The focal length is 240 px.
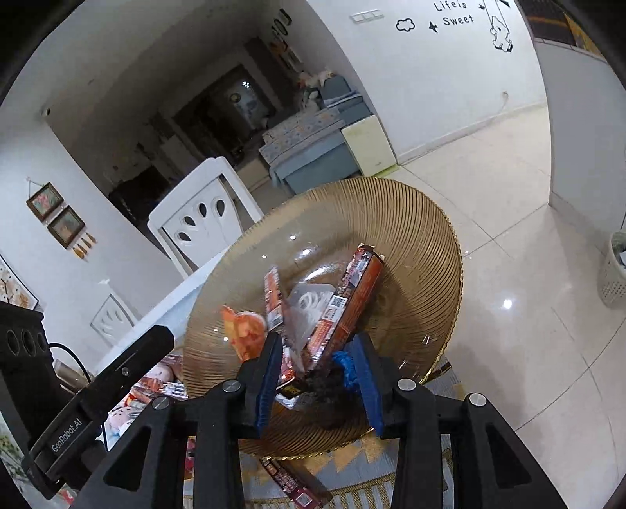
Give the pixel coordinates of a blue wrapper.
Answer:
[348, 369]

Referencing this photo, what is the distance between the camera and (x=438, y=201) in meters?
1.32

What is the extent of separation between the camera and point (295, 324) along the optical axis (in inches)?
8.08

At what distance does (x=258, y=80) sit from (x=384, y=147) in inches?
158.19

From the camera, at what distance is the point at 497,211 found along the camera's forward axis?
103.1 centimetres

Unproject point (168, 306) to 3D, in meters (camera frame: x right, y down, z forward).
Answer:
(-0.348, 0.069, 0.493)

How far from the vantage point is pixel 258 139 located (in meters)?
4.06

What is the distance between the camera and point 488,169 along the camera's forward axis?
48.66 inches

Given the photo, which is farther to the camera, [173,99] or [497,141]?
[173,99]

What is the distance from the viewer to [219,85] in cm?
353.0

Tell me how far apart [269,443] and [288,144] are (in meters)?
1.96

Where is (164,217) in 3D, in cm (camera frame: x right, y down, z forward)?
(-50.0, -19.9, 67.1)

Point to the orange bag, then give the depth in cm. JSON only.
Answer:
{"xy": [245, 328], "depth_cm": 17.9}

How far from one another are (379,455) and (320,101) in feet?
9.14

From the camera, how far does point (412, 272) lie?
0.597ft

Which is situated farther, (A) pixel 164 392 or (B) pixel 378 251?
(A) pixel 164 392

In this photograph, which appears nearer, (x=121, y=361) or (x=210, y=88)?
(x=121, y=361)

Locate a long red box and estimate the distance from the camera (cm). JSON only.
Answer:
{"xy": [351, 297], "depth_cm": 18.7}

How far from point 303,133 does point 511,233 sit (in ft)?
5.20

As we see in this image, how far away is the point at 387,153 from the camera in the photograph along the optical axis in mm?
1670
